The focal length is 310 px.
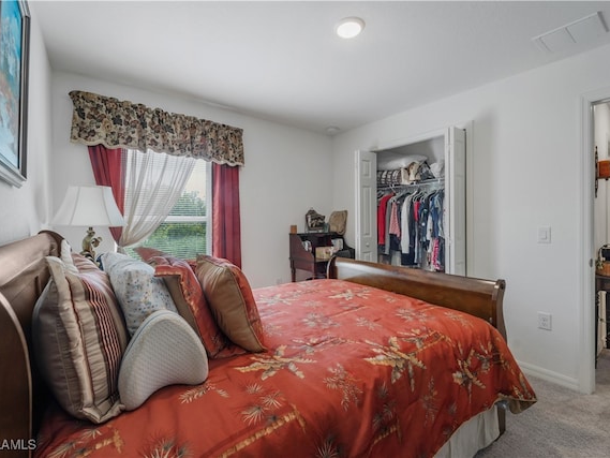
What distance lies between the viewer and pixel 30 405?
619mm

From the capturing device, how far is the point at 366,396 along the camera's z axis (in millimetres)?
1024

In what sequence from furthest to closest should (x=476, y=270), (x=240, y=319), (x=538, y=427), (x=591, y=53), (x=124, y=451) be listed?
1. (x=476, y=270)
2. (x=591, y=53)
3. (x=538, y=427)
4. (x=240, y=319)
5. (x=124, y=451)

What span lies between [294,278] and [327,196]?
1.25m

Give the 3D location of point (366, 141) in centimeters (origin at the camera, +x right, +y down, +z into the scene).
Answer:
(78, -112, 394)

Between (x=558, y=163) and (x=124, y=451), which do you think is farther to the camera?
(x=558, y=163)

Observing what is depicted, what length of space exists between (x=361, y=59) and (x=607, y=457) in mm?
2829

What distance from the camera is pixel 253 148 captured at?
12.0ft

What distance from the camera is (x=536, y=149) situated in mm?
2538

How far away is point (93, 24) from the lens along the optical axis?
191 centimetres

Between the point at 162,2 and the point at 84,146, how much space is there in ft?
4.96

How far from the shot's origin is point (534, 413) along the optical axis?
1985mm

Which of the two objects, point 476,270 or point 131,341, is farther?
point 476,270

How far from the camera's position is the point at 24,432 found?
0.61 metres

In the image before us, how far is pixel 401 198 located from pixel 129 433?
3.46 m

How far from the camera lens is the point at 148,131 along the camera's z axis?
2860mm

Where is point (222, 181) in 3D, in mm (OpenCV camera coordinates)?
(-903, -516, 3390)

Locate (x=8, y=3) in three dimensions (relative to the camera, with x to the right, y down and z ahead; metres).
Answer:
(-1.04, -0.79, 1.09)

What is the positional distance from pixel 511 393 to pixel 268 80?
275 centimetres

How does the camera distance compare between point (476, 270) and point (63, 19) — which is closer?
point (63, 19)

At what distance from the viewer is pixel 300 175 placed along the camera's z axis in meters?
4.09

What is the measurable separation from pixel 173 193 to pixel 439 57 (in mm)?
2604

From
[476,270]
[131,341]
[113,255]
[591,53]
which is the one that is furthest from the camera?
[476,270]
